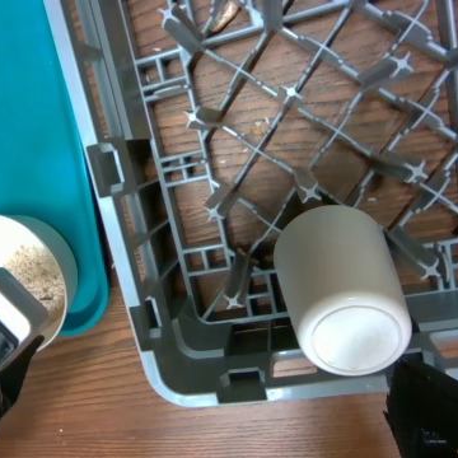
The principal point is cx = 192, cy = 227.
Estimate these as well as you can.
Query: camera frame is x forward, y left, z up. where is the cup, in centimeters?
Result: 20.4, -7.4, -3.0
